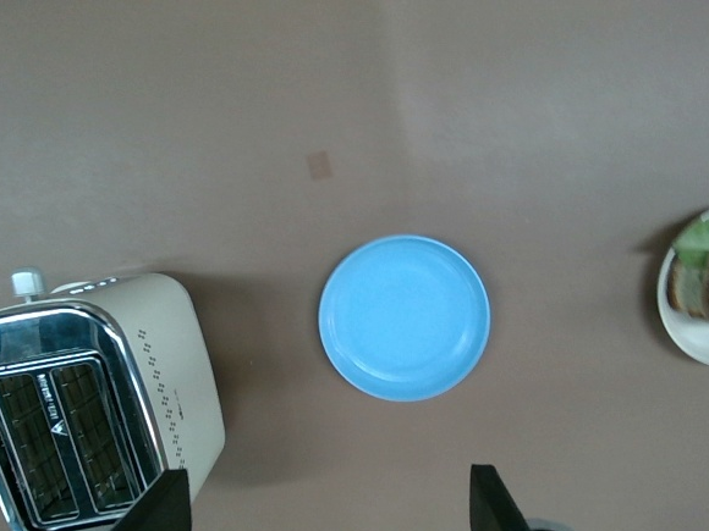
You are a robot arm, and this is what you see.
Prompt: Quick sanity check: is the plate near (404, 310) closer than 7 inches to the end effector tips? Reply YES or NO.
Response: NO.

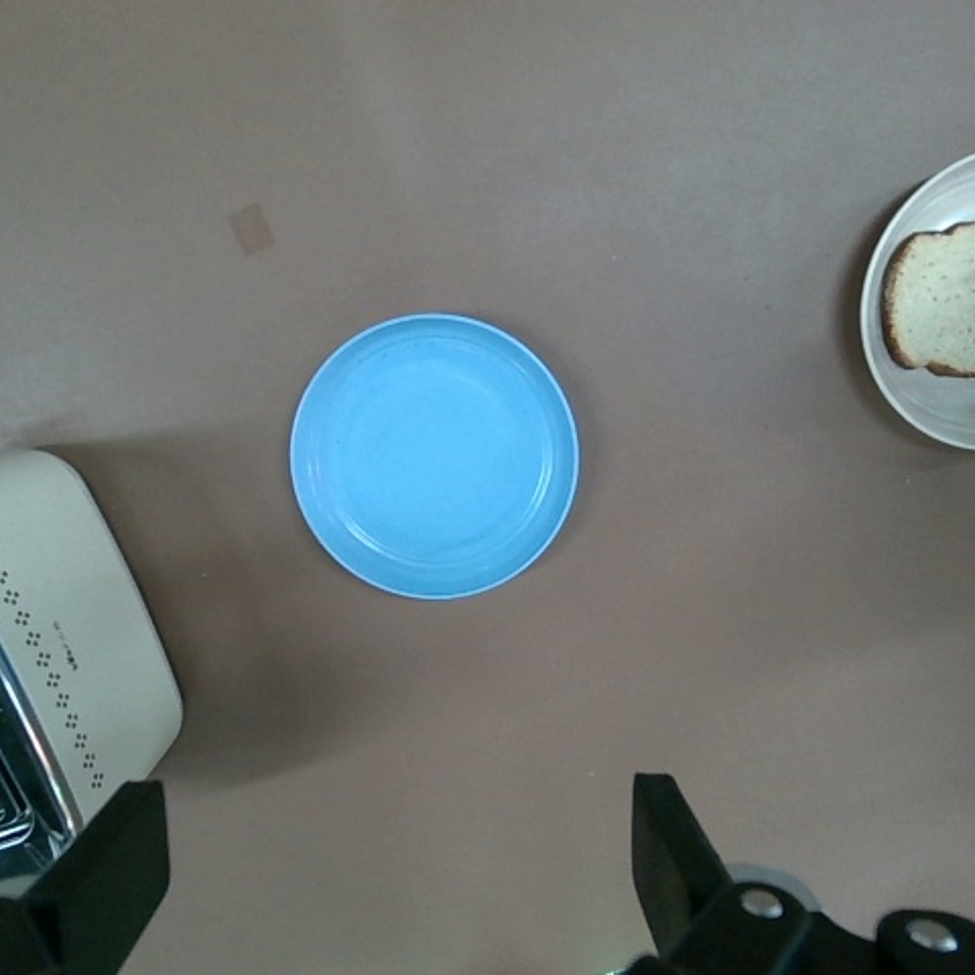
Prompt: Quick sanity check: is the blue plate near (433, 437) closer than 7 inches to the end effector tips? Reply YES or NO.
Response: NO.

